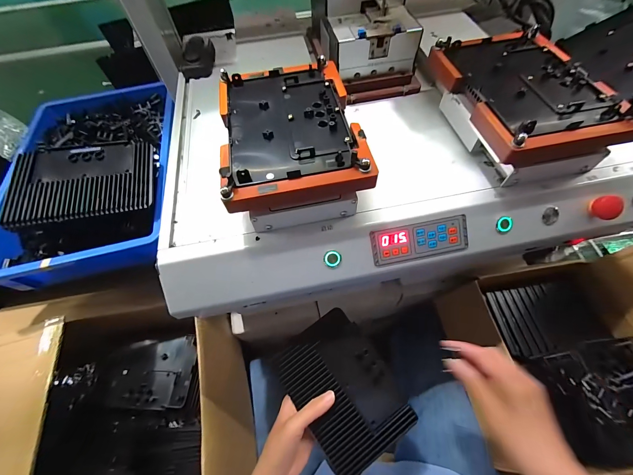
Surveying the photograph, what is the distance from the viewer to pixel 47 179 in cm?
40.2

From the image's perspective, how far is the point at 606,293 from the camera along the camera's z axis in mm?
507

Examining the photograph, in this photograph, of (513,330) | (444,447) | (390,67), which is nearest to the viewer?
(390,67)

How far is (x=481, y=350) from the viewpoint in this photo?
12.57 inches

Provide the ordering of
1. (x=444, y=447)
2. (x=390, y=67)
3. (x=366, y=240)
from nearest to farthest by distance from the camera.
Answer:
(x=366, y=240) → (x=390, y=67) → (x=444, y=447)

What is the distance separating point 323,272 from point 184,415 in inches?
18.45

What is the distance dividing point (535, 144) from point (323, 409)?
1.303ft

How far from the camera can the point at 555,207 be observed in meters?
0.34

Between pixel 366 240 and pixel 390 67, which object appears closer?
pixel 366 240

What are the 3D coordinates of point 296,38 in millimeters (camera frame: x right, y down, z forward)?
(-35, -347, 475)

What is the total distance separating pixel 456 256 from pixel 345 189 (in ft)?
0.54

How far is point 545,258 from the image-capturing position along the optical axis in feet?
2.13

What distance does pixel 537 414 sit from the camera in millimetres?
268

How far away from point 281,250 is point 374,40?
1.060 feet

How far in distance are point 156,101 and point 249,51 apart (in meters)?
0.29

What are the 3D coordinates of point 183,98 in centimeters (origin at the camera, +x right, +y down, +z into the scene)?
(-22.5, -23.7, 46.3)

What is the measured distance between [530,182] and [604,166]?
103 mm

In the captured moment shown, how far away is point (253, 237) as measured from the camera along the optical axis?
12.45 inches

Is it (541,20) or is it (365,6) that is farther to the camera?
(541,20)

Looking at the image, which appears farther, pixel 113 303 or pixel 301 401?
pixel 113 303

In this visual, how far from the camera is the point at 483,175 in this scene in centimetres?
34.6

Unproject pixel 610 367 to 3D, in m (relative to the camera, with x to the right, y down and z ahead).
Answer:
(0.493, 0.218, 0.457)

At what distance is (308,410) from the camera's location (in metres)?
0.36
